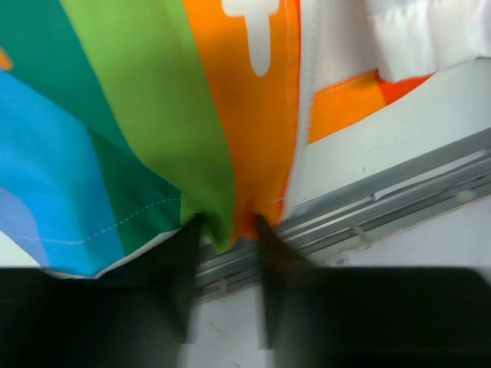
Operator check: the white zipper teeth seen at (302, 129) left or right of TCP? Looks like right.
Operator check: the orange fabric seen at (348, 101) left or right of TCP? Looks like right.
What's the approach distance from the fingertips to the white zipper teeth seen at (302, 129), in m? 0.026 meters or so.
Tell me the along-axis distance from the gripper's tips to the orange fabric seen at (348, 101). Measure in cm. Around 3.5 centimeters to go.
